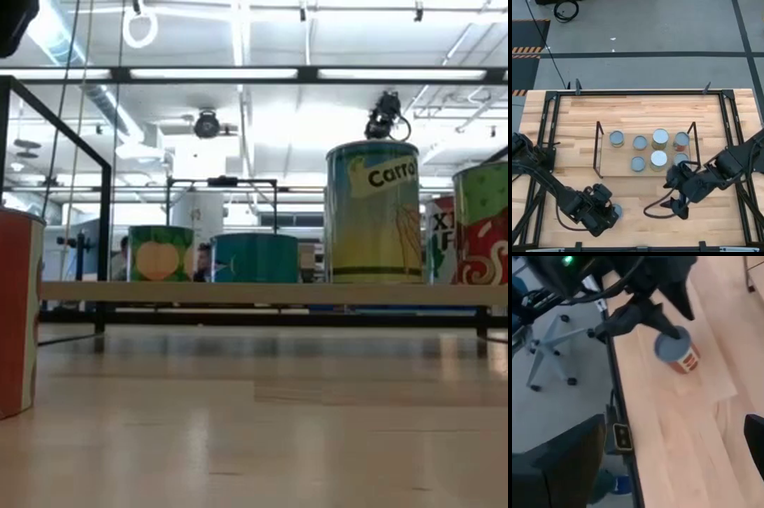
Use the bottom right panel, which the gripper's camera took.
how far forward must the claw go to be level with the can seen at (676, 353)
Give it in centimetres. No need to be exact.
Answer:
25 centimetres ahead.
